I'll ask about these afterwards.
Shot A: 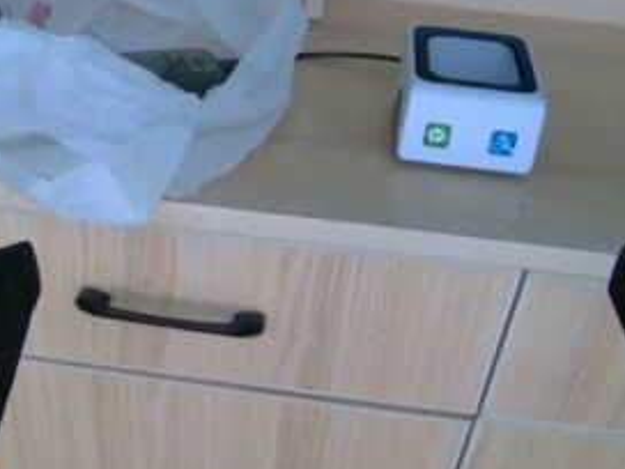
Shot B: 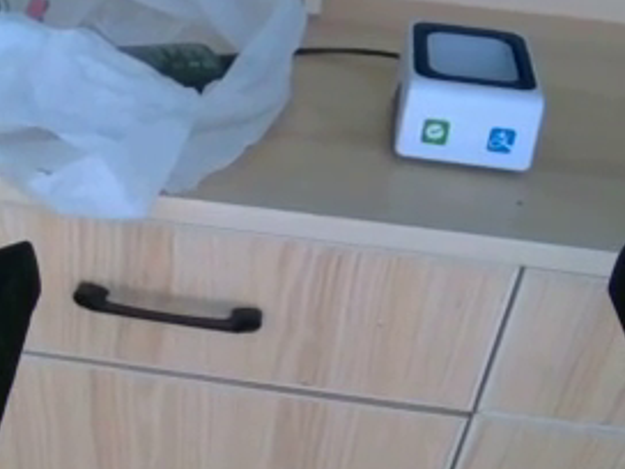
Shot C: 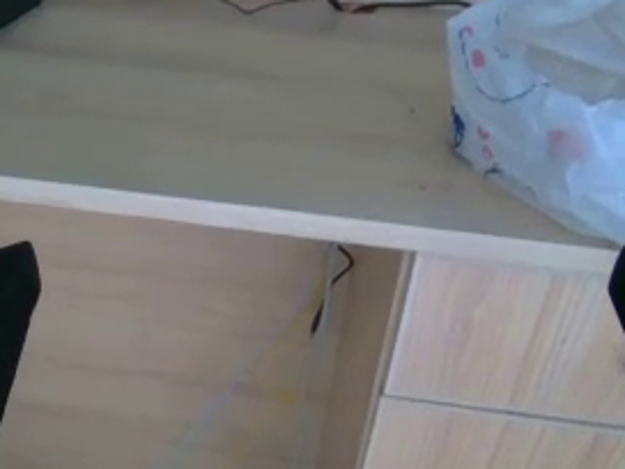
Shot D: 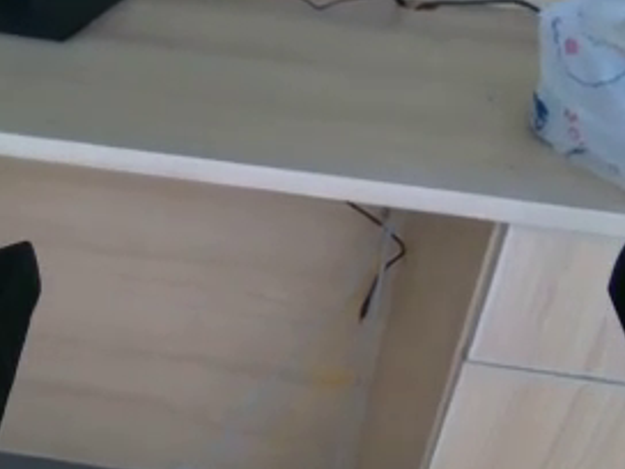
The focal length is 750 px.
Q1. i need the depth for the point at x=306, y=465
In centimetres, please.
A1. Around 133.4 cm

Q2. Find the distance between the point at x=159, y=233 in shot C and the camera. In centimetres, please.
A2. Around 102.6 cm

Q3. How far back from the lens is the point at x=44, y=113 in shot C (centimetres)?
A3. Around 54.2 cm

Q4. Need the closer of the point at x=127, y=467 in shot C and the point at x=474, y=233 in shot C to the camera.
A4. The point at x=474, y=233 in shot C

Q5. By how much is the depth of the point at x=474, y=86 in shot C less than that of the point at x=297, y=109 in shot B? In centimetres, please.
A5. 10.1 cm

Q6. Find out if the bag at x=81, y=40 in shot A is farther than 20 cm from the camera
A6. Yes

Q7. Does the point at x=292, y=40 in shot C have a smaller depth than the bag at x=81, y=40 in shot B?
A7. No

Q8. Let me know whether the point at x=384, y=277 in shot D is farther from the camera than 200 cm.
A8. No

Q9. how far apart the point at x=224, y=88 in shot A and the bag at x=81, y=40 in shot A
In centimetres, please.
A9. Around 8.7 cm

